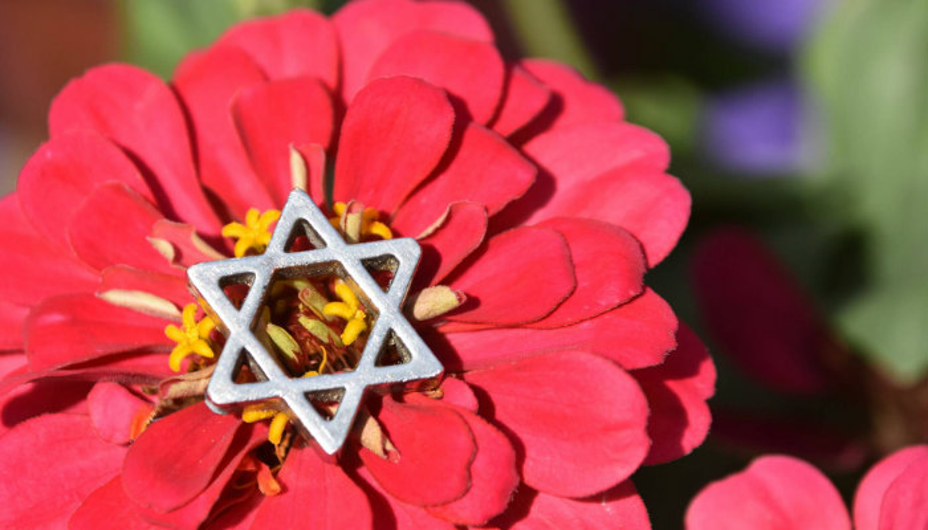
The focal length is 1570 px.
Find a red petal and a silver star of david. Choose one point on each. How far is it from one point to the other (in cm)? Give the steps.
Red petal: at (595, 334), depth: about 15.2 cm
Silver star of david: at (312, 266), depth: about 15.2 cm
Gap across the image: about 2.8 cm
Depth gap = 15.2 - 15.2 = 0.0 cm
Straight-line distance = sqrt(gap across the image^2 + depth gap^2) = sqrt(2.8^2 + 0.0^2) = 2.8 cm
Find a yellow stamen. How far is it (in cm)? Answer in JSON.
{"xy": [190, 337], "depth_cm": 15.5}
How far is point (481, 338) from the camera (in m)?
0.157
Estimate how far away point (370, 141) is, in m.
0.163
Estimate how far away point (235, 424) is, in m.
0.150
